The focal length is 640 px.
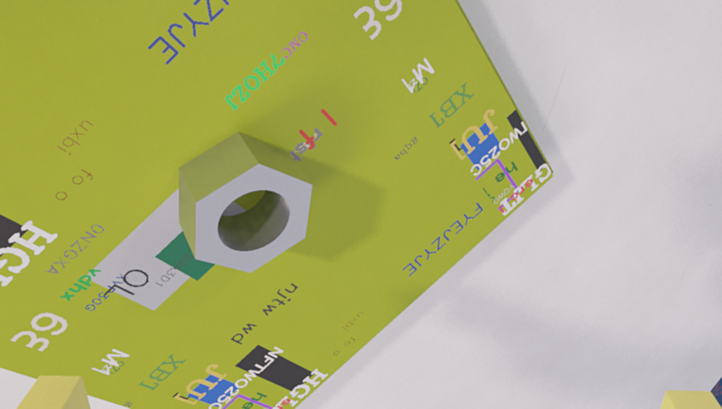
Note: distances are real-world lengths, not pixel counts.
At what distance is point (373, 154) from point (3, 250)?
8.5cm

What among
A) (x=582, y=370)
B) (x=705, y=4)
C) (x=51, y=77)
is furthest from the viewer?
(x=582, y=370)

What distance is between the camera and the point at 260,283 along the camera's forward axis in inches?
6.70

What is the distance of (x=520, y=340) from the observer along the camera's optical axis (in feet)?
0.94

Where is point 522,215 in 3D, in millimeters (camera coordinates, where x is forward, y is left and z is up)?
(231, -58, -4)

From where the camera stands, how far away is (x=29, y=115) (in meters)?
0.12

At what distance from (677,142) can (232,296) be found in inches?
7.32

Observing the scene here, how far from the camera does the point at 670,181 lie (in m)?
0.27

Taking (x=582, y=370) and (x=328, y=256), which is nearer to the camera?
(x=328, y=256)

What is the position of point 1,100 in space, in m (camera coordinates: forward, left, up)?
(0.113, 0.064, 0.018)

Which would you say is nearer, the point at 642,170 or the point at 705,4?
the point at 705,4

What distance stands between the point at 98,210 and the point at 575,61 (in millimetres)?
143

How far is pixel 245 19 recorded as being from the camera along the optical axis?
0.12 m

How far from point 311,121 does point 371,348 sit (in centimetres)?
11.6

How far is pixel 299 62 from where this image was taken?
13.7 centimetres

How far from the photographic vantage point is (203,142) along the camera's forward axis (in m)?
0.14

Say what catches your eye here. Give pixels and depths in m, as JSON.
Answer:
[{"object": "book", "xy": [180, 89], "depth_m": 0.128}, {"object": "nut", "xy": [253, 226], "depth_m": 0.149}]

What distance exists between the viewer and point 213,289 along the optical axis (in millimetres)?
163
